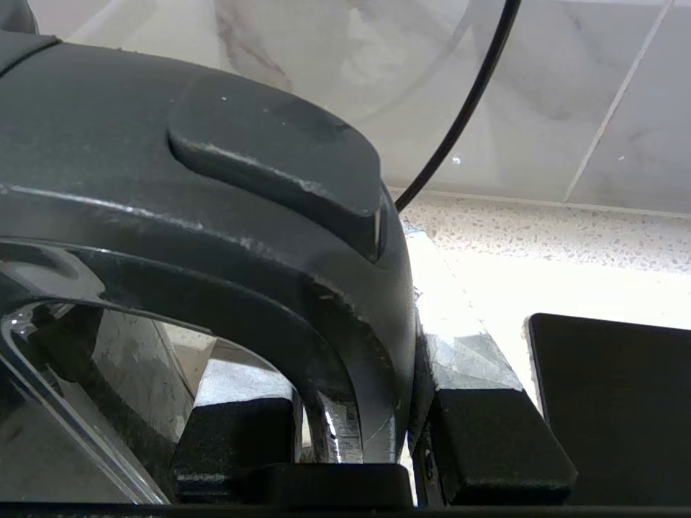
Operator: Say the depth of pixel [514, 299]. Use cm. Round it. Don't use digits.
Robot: Thirty-four centimetres
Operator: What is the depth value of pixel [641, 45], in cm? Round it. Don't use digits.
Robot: Twenty-five centimetres
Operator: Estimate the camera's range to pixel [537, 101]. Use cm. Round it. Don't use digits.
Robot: Twenty-seven centimetres
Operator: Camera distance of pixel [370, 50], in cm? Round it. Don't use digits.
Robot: Twenty-six centimetres
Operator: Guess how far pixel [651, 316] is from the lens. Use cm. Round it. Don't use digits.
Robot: Thirty-four centimetres
